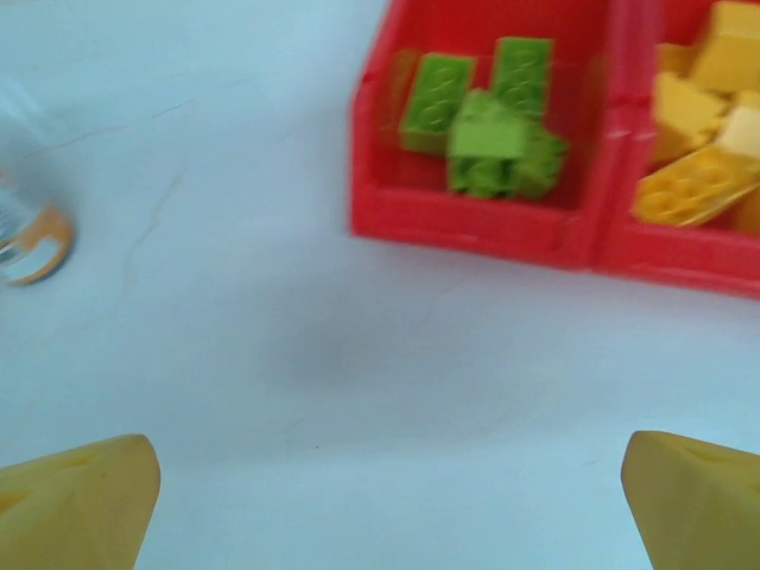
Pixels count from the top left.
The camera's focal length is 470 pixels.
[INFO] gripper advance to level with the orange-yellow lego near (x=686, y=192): 7 in
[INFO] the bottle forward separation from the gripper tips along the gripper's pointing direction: 7 in
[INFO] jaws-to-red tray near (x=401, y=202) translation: right by 0 in; up by 0 in; forward by 6 in
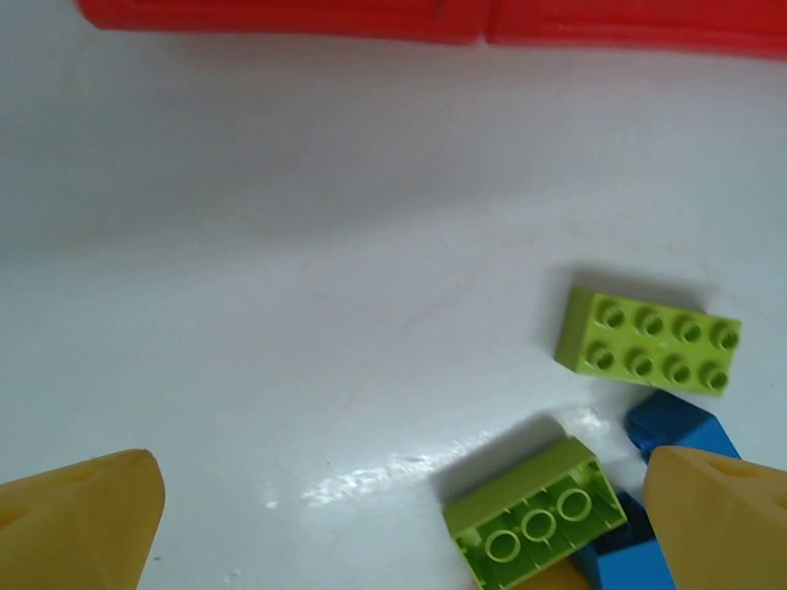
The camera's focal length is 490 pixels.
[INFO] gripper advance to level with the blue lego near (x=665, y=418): 3 in
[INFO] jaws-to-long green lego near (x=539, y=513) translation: right by 2 in; down by 3 in; forward by 3 in
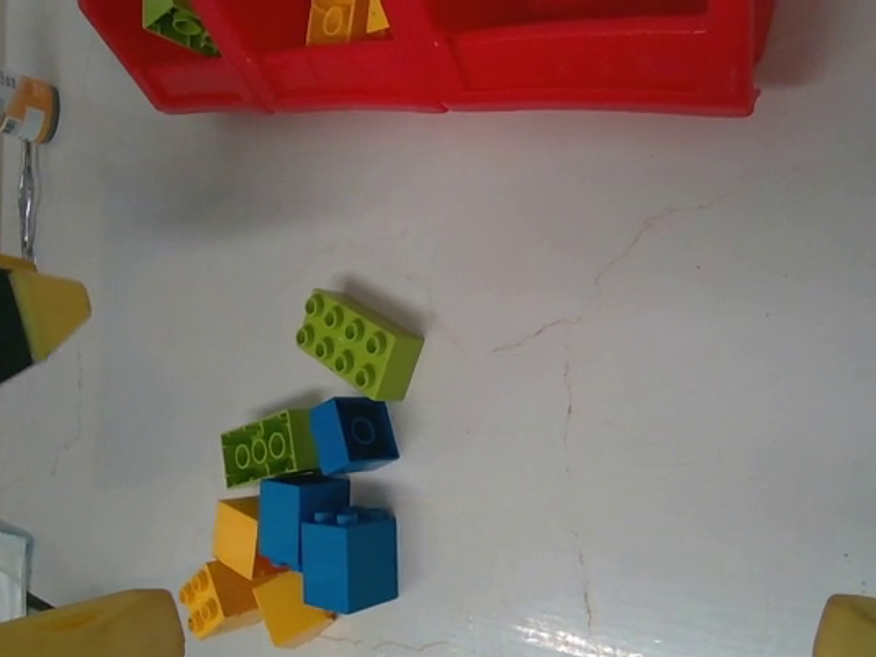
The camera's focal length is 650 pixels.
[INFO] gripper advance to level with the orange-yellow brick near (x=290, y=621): 6 in
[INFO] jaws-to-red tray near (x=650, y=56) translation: right by 2 in; up by 3 in; forward by 6 in
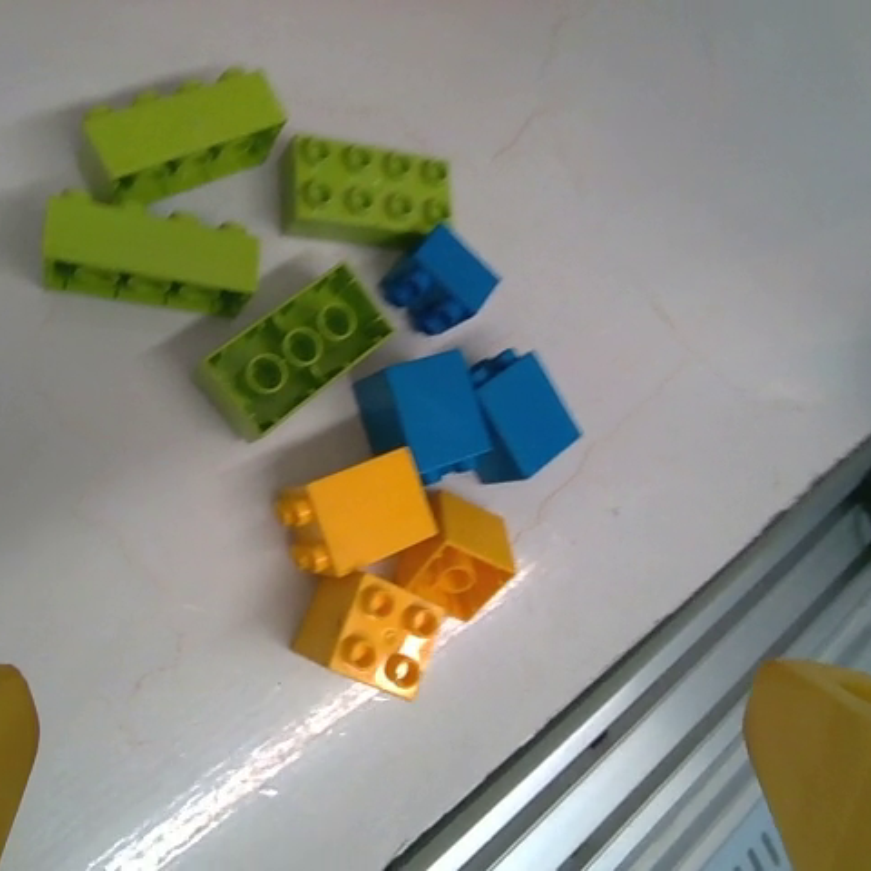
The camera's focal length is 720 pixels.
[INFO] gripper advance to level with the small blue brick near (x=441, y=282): 7 in
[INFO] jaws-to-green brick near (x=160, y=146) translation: left by 3 in; up by 2 in; forward by 7 in
